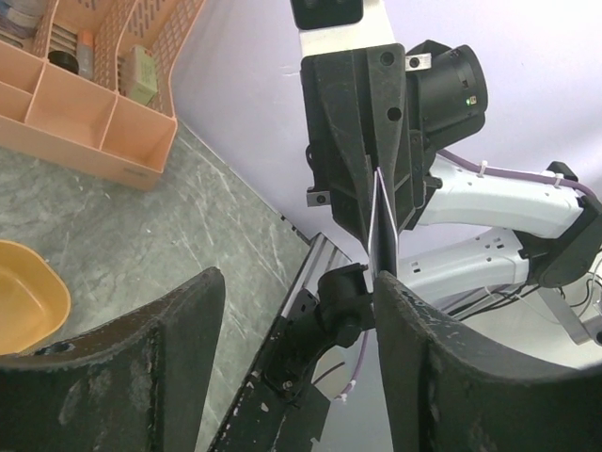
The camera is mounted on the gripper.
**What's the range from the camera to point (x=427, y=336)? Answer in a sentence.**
Looking through the camera, point (x=427, y=336) is about 8.4 centimeters away.

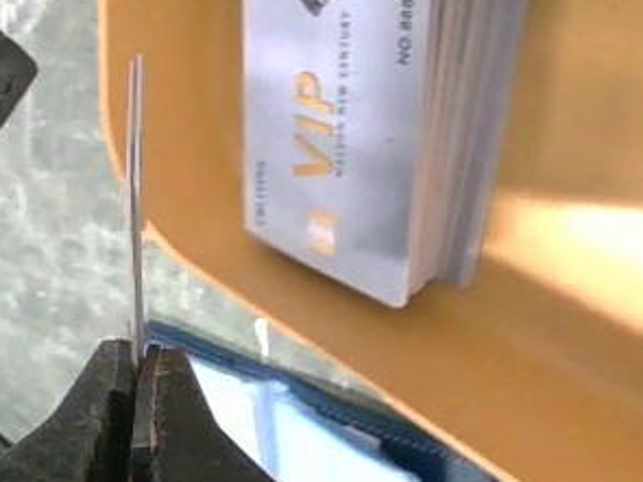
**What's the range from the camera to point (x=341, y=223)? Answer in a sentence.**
Looking through the camera, point (x=341, y=223) is about 22.7 centimeters away.

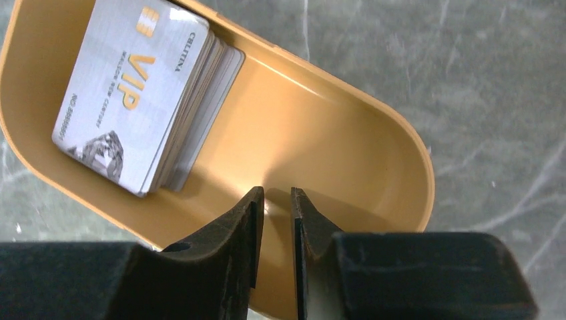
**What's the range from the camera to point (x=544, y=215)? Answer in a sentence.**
Looking through the camera, point (x=544, y=215) is about 14.1 centimeters away.

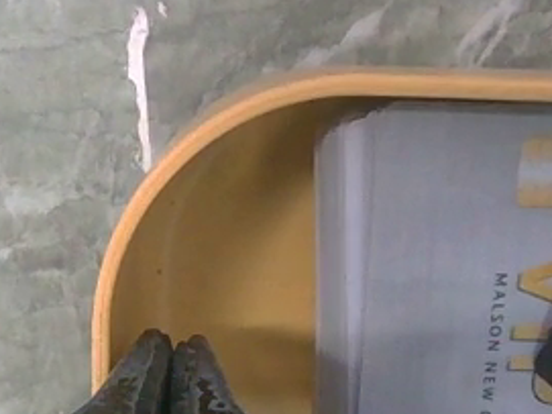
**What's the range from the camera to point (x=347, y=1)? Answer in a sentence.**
Looking through the camera, point (x=347, y=1) is about 16.3 centimeters away.

